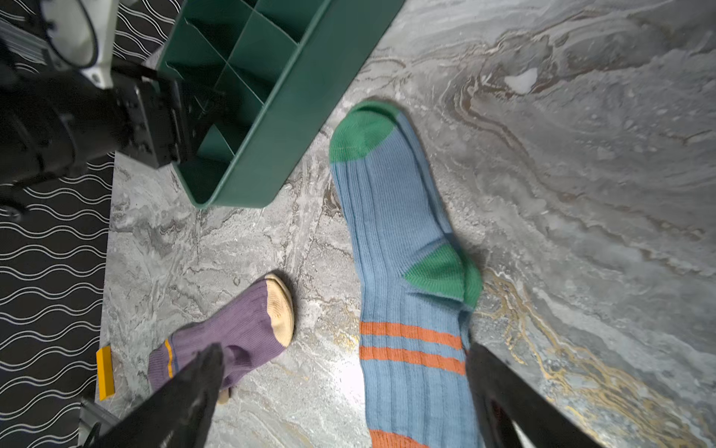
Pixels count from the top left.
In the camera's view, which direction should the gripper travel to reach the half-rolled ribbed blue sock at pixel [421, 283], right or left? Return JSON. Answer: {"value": "right"}
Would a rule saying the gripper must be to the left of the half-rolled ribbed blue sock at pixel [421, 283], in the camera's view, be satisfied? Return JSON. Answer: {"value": "yes"}
